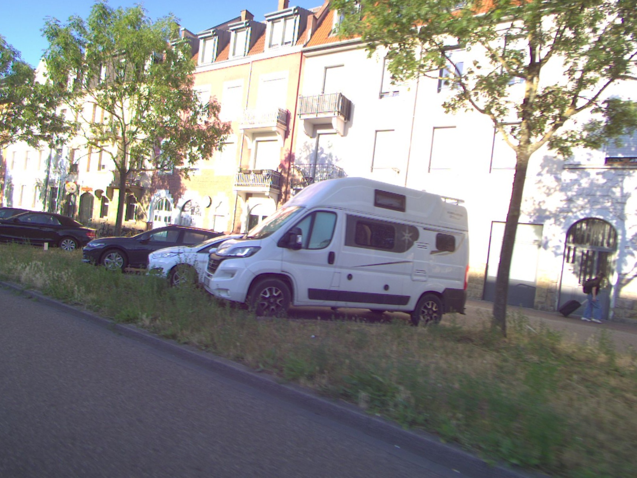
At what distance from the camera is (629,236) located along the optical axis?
13.1m

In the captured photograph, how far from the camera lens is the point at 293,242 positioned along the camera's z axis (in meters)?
6.59

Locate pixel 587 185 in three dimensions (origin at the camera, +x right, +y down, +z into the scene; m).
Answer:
(9.38, -1.80, 13.79)

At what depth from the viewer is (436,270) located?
8118 mm

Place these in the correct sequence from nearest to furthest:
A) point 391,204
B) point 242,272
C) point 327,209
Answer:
point 242,272 < point 327,209 < point 391,204

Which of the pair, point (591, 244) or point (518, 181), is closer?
point (518, 181)

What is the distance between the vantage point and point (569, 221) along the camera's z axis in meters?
14.0

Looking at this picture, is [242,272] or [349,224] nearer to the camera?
[242,272]

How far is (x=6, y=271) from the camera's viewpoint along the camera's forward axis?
26.0ft

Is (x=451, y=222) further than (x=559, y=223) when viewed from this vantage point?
No

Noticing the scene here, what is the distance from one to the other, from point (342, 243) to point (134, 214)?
25.1m

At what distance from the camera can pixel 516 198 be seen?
7.14 metres

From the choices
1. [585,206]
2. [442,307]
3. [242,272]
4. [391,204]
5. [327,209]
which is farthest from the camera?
[585,206]

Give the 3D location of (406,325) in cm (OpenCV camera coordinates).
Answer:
(173, 163, 769)

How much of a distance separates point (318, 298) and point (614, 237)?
12.0m

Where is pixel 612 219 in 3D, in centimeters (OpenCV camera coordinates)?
(994, -62, 1335)

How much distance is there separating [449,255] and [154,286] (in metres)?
5.74

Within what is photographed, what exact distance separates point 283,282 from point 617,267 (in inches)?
484

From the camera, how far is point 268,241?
6.69 metres

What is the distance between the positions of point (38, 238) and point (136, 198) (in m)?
13.4

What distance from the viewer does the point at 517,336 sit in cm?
711

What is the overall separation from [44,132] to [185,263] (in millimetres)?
18287

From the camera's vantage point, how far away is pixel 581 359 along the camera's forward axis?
6.46m
